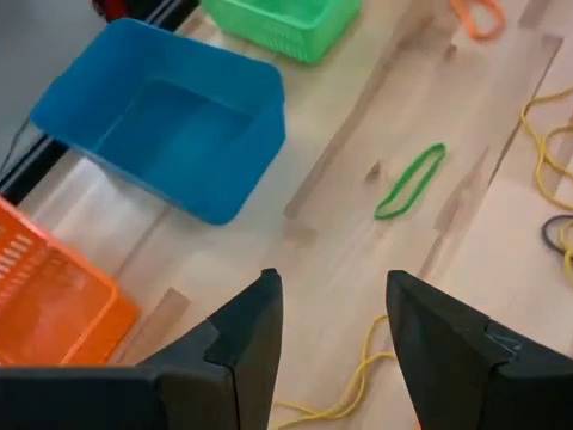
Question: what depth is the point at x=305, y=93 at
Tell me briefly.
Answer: Depth: 36.0cm.

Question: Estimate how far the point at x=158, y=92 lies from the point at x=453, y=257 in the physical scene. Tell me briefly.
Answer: approx 31.5cm

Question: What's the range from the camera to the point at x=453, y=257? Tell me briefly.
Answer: 27.5cm from the camera.

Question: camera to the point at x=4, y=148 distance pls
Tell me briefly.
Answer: Estimated at 160.5cm.

